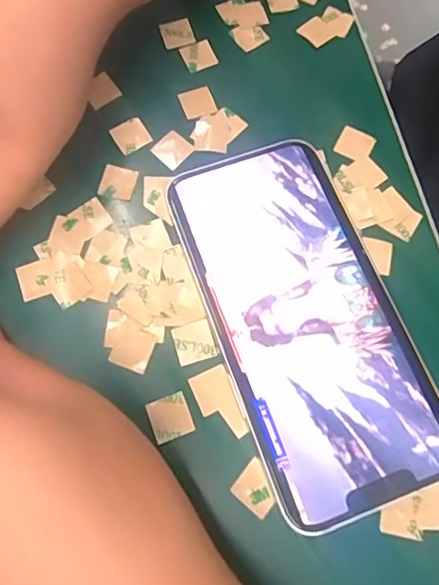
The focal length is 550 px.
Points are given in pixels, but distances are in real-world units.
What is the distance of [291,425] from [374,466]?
32 mm

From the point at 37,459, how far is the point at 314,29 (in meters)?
0.232

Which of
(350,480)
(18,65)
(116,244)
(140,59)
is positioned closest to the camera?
(18,65)

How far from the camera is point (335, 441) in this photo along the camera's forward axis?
211mm

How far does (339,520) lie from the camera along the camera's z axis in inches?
8.04

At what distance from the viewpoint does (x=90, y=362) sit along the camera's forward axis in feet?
0.724

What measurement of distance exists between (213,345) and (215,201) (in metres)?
0.060

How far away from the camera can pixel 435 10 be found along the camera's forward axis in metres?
1.154

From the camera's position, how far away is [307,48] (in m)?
0.264

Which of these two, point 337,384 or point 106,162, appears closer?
point 337,384

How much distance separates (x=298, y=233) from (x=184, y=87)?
0.092m

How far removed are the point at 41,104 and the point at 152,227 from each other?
7.1 cm

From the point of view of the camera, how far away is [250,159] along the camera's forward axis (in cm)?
23.8

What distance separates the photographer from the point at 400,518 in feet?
0.703

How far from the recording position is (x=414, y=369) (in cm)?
22.0

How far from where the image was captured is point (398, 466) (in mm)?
210

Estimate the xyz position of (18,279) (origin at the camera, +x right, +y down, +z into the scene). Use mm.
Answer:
(-83, -6, 227)

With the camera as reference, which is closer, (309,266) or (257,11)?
(309,266)

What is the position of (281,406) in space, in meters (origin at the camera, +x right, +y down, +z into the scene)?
(0.022, 0.041, 0.212)

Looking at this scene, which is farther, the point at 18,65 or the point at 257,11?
the point at 257,11

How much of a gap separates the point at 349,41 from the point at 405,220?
0.322 feet

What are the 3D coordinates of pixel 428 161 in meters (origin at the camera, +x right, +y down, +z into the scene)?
(0.113, -0.071, 0.296)

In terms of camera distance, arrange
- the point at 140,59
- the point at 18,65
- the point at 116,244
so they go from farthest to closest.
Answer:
the point at 140,59 → the point at 116,244 → the point at 18,65
